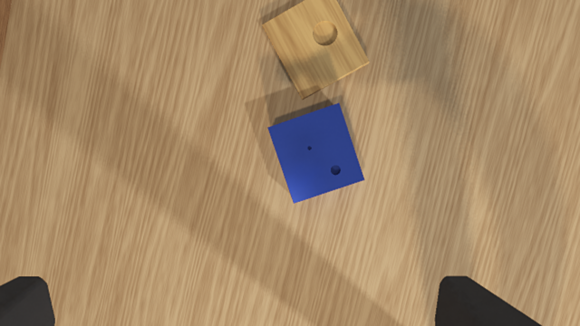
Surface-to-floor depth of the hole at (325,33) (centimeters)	0.5
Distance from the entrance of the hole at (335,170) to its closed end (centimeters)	1.3
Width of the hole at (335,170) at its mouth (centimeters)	1.0
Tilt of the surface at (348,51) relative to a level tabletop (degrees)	0
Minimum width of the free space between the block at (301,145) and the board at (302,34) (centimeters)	1.8
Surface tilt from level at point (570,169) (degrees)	0
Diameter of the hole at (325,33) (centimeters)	2.6
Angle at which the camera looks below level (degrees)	86
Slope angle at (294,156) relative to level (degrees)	0
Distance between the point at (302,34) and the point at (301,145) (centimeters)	11.8
